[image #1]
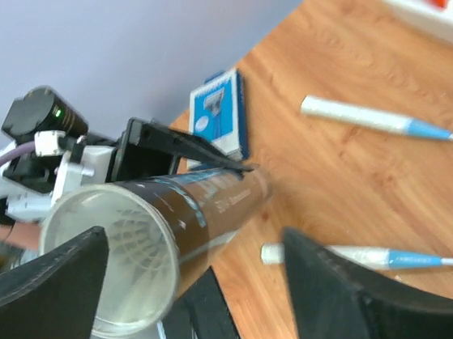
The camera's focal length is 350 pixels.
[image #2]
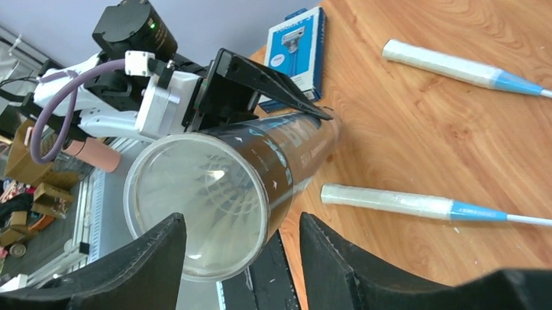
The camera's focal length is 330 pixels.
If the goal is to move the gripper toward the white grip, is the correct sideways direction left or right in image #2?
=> right
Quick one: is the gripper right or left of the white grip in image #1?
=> left
